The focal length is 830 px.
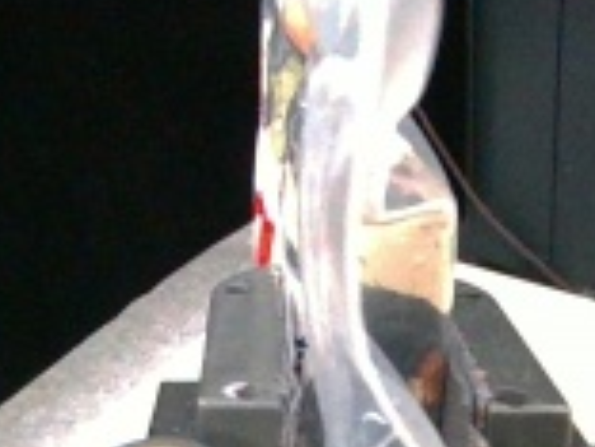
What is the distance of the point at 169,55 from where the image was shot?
1.080m

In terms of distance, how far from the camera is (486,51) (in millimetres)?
1249

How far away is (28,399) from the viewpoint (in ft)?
3.235

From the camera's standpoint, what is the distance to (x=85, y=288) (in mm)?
1053

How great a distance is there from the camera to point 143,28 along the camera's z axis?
104.0 centimetres

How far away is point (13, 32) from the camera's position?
2.972 ft

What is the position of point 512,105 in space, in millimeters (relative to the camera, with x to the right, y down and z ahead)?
(321, -175, 1271)

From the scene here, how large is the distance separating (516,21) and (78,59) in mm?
613

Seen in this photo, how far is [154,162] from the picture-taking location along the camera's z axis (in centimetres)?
109.9

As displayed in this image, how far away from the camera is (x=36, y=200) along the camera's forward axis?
96.8 centimetres

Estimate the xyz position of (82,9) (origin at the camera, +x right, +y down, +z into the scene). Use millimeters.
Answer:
(-250, -246, 965)

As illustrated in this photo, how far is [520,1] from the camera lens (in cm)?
117.9

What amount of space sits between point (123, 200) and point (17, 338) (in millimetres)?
220

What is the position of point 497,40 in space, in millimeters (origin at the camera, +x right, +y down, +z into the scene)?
(287, -263, 1230)
